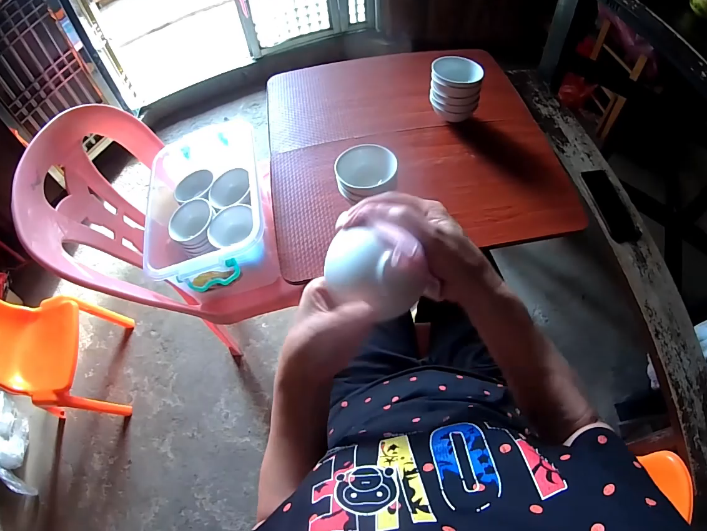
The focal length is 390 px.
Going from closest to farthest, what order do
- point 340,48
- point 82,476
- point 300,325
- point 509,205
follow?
point 300,325 < point 509,205 < point 82,476 < point 340,48

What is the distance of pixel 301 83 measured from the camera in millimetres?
860

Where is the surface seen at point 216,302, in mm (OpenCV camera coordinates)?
(-289, 75, 770)

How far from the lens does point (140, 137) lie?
0.713 m

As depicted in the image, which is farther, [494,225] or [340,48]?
[340,48]

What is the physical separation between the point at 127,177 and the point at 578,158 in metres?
1.765

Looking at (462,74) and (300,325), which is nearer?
(300,325)

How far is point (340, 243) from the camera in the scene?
1.127 feet

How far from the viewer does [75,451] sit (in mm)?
1007

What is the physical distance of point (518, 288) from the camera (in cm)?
118.2

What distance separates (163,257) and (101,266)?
0.848m

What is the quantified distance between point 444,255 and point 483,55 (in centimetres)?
80.8

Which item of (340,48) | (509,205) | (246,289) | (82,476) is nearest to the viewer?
(509,205)

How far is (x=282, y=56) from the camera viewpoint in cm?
159.5

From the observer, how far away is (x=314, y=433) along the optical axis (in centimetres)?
36.7

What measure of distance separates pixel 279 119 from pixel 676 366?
981 millimetres

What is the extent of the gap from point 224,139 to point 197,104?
1076 mm

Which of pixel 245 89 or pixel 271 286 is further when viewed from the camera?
pixel 245 89

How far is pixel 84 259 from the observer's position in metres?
1.337

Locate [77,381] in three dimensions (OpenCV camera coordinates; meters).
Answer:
(-1.067, 0.415, 1.143)

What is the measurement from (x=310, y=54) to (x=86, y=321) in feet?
4.928

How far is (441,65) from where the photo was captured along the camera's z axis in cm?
65.5

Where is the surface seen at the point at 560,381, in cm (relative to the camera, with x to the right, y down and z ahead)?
(19.8, 10.8, 31.8)
